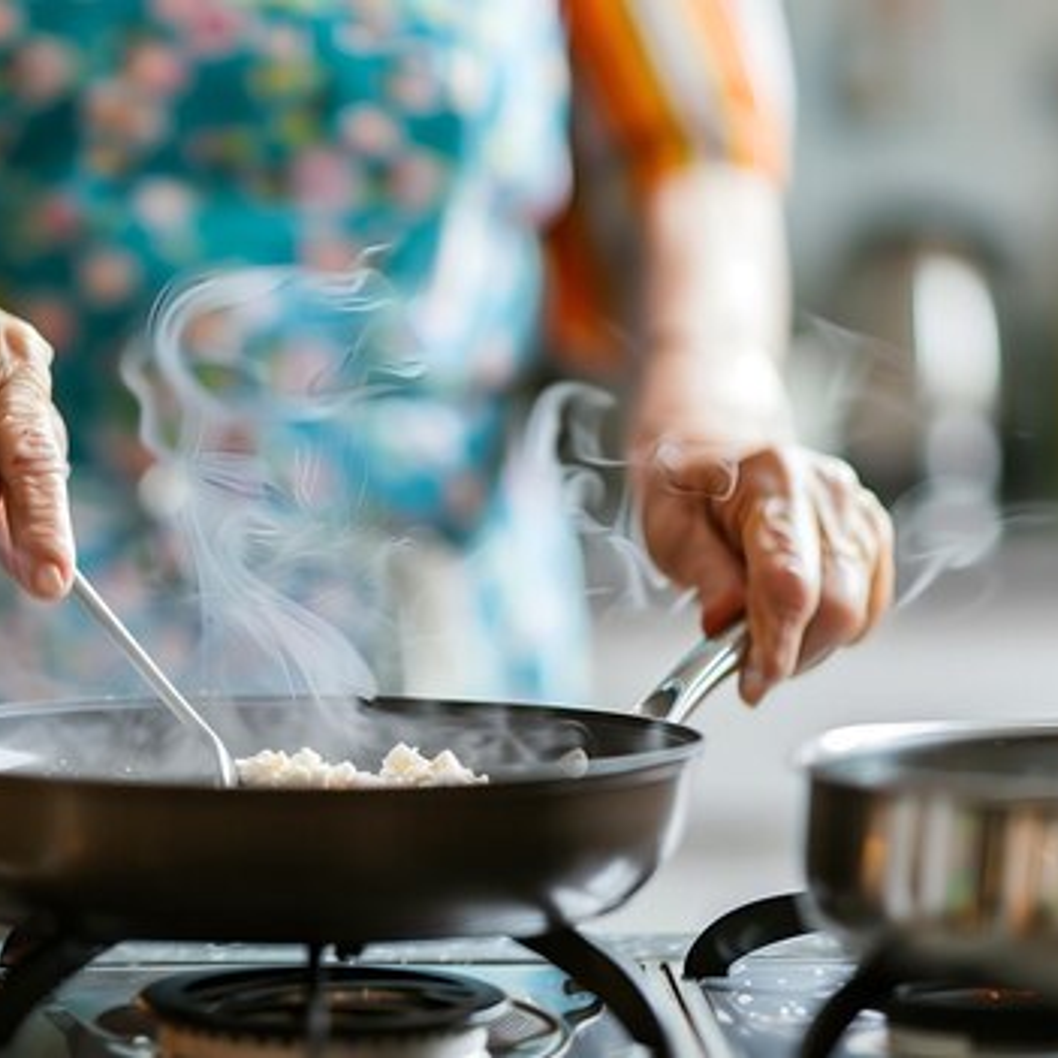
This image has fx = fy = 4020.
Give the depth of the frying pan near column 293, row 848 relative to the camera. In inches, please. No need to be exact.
Approximately 44 inches.

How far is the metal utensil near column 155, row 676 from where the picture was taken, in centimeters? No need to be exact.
Approximately 127 centimeters.

